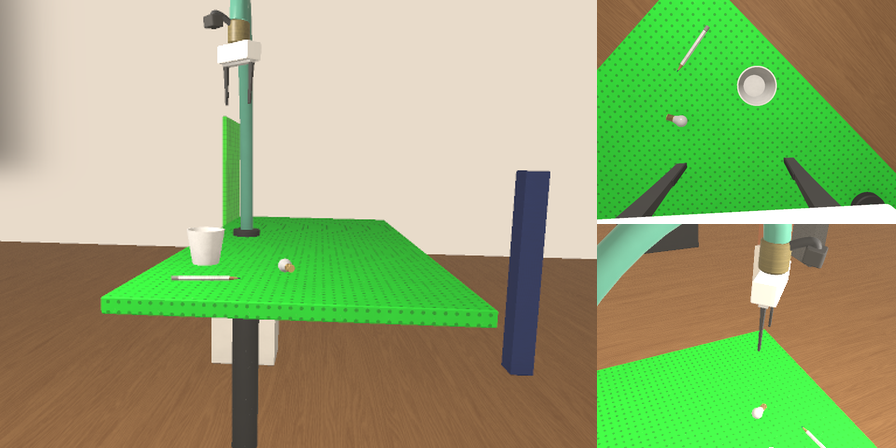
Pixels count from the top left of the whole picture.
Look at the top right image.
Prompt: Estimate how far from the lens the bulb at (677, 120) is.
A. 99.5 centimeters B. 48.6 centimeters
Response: B

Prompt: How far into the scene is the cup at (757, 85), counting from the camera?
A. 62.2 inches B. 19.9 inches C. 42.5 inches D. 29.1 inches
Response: B

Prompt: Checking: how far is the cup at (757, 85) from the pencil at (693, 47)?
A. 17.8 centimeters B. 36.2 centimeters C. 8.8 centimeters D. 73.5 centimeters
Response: A

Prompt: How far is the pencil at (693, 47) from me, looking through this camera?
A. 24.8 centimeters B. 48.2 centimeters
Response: B

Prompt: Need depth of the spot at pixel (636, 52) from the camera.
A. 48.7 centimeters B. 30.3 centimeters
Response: A

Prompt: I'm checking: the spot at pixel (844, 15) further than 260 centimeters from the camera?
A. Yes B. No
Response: B

